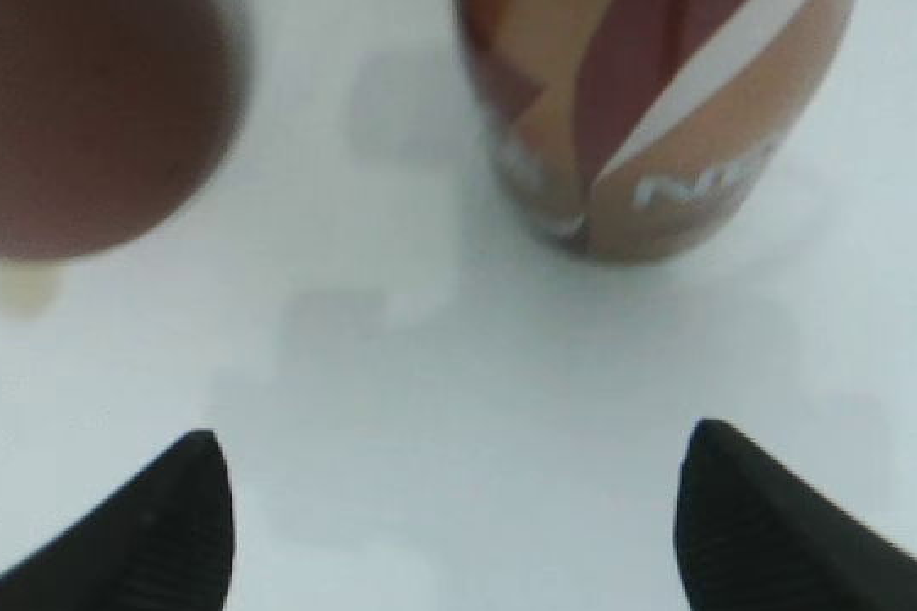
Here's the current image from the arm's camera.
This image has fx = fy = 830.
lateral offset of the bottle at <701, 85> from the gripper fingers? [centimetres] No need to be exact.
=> 3 cm right
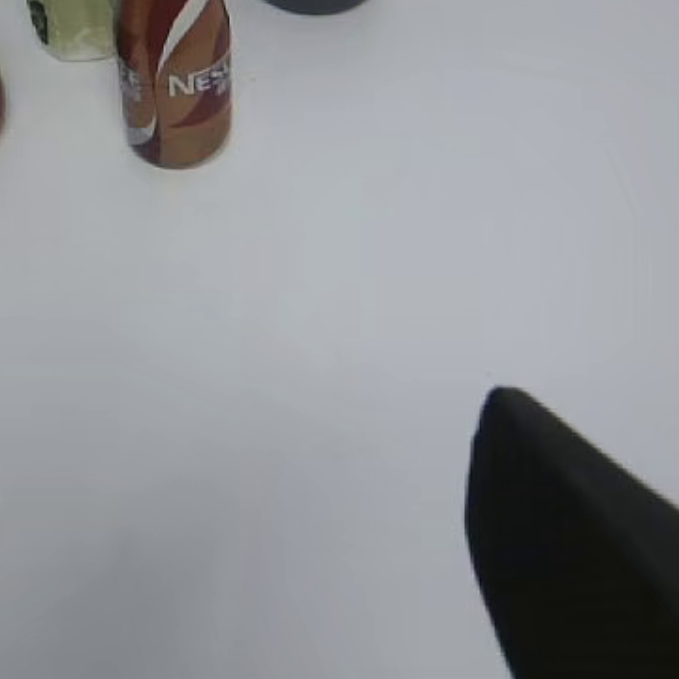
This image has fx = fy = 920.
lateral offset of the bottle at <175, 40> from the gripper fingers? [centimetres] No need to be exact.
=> 2 cm left
